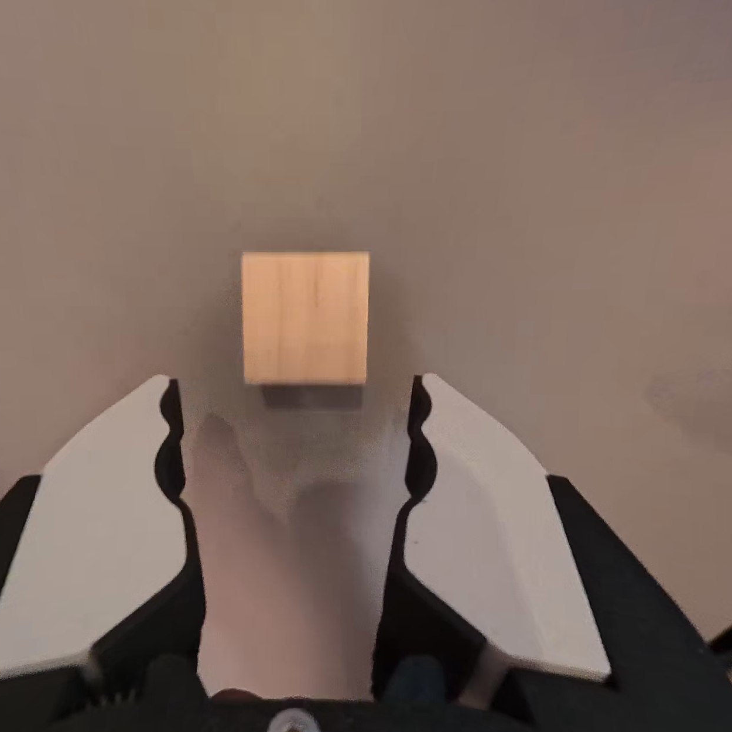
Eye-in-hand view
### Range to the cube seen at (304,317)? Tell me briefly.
About 14.5 centimetres from the camera.

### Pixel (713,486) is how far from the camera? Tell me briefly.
The depth is 21.1 centimetres.

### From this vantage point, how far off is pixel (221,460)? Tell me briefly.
Depth: 18.5 centimetres.

